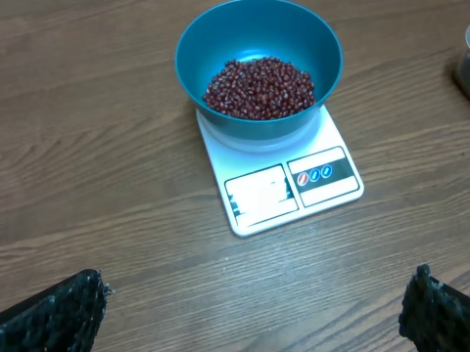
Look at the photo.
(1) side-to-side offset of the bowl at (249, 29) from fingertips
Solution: 1.3 cm left
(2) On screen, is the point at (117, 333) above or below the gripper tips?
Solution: below
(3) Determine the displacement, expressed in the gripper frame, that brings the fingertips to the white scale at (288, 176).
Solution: 3.1 cm right, then 8.2 cm down, then 24.6 cm forward
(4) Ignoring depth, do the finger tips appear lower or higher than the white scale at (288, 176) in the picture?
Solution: lower
